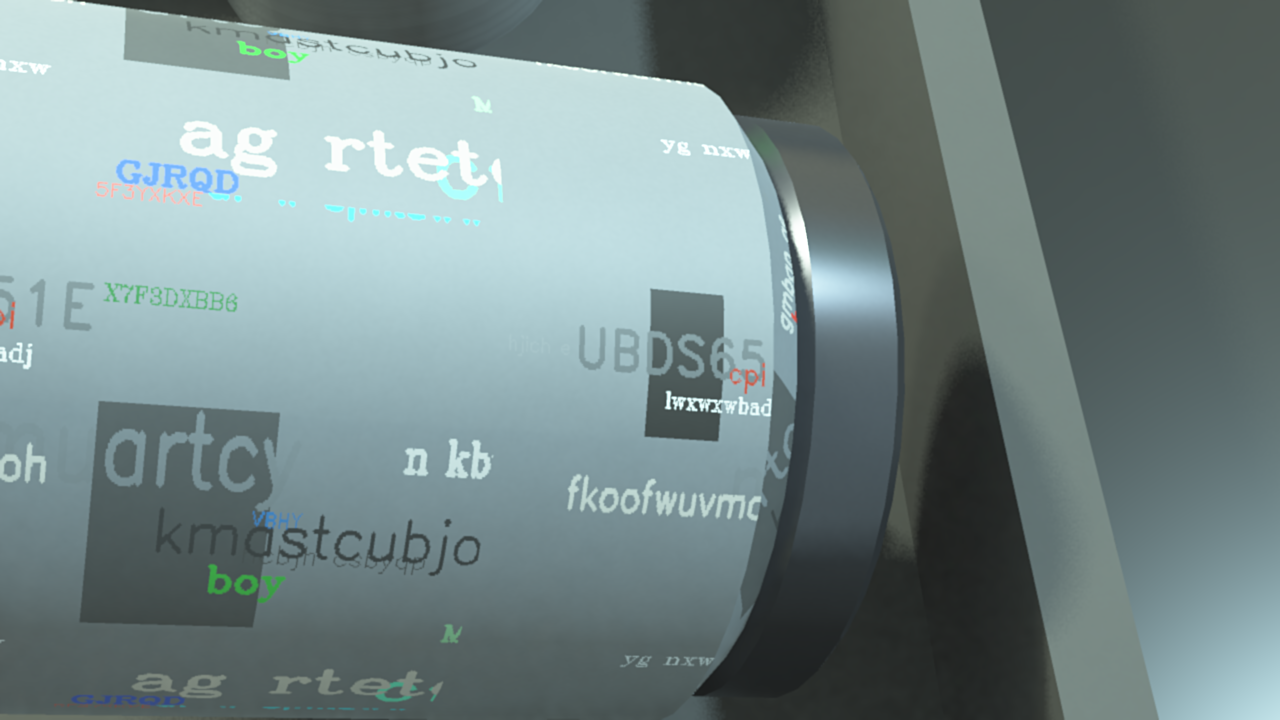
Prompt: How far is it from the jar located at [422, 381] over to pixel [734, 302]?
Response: around 3.9 centimetres

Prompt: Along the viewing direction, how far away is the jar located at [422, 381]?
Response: around 19.4 centimetres

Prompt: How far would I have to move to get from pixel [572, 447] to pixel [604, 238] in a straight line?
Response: around 2.5 centimetres

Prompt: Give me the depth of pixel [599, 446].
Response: around 20.1 centimetres

